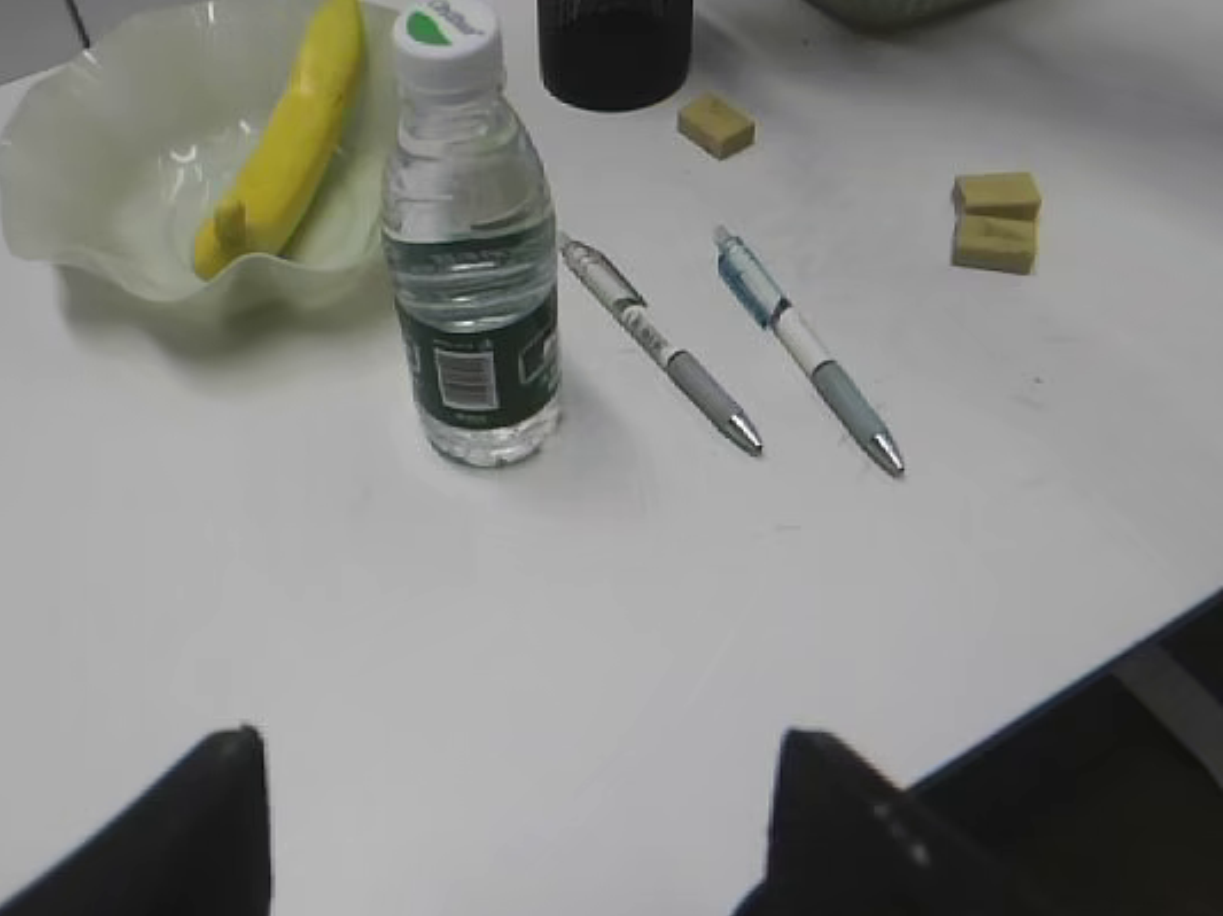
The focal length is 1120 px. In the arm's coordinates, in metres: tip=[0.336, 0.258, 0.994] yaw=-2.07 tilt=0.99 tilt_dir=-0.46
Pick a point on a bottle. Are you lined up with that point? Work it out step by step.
Bottle: pixel (466, 193)
Where the gripper would land, going straight down: below the image
Gap right in the image ≈ -0.018 m
Gap up in the image ≈ 0.236 m
Image right, in the arm's axes = (cos(yaw), sin(yaw)) = (cos(-2.07), sin(-2.07)) = (-0.479, -0.878)
Image up, in the arm's axes = (-sin(yaw), cos(yaw)) = (0.878, -0.479)
Move = gap right × image right + gap up × image up = -0.018 × (-0.479, -0.878) + 0.236 × (0.878, -0.479) = (0.216, -0.097) m
New position = tip + move = (0.336, 0.258) + (0.216, -0.097) = (0.552, 0.161) m
Length of the move = √(0.216² + (-0.097)²) = 0.237 m
Lined up (within 0.02 m)? 0.237 ≥ 0.02, so no
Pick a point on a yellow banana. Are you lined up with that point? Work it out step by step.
Yellow banana: pixel (255, 216)
Where the gripper would land, going straight down: below the image
Gap right in the image ≈ -0.119 m
Gap up in the image ≈ 0.339 m
Image right, in the arm's axes = (cos(yaw), sin(yaw)) = (cos(-2.07), sin(-2.07)) = (-0.479, -0.878)
Image up, in the arm's axes = (-sin(yaw), cos(yaw)) = (0.878, -0.479)
Move = gap right × image right + gap up × image up = -0.119 × (-0.479, -0.878) + 0.339 × (0.878, -0.479) = (0.355, -0.058) m
New position = tip + move = (0.336, 0.258) + (0.355, -0.058) = (0.691, 0.200) m
Length of the move = √(0.355² + (-0.058)²) = 0.360 m
Lined up (within 0.02 m)? 0.360 ≥ 0.02, so no
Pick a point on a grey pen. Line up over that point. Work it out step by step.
Grey pen: pixel (742, 272)
Where the gripper would land, going straight down: below the image
Gap right in the image ≈ 0.089 m
Gap up in the image ≈ 0.320 m
Image right, in the arm's axes = (cos(yaw), sin(yaw)) = (cos(-2.07), sin(-2.07)) = (-0.479, -0.878)
Image up, in the arm's axes = (-sin(yaw), cos(yaw)) = (0.878, -0.479)
Move = gap right × image right + gap up × image up = 0.089 × (-0.479, -0.878) + 0.320 × (0.878, -0.479) = (0.238, -0.231) m
New position = tip + move = (0.336, 0.258) + (0.238, -0.231) = (0.574, 0.027) m
Length of the move = √(0.238² + (-0.231)²) = 0.332 m
Lined up before moving (within 0.02 m)? 0.332 ≥ 0.02, so no
